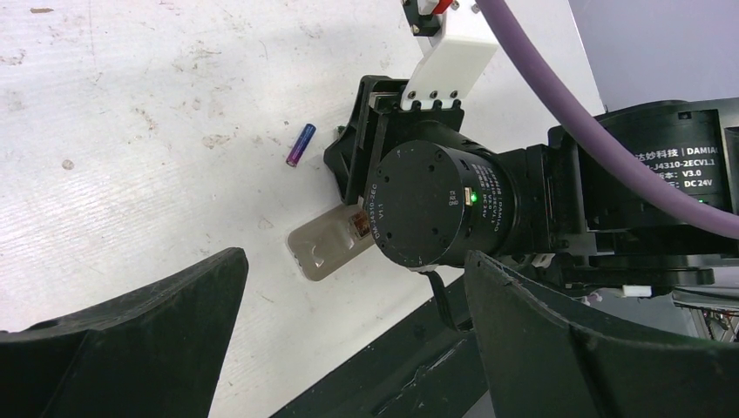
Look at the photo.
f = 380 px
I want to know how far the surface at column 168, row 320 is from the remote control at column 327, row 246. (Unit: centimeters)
~24.0 centimeters

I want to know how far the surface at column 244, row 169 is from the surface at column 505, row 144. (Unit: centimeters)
~34.3 centimeters

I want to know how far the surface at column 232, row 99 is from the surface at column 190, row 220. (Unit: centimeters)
~10.9 centimeters

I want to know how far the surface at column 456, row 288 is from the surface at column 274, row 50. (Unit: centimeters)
~31.2 centimeters

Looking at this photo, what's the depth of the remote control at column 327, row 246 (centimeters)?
~33.1 centimeters

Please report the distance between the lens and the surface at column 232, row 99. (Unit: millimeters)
~322 millimeters

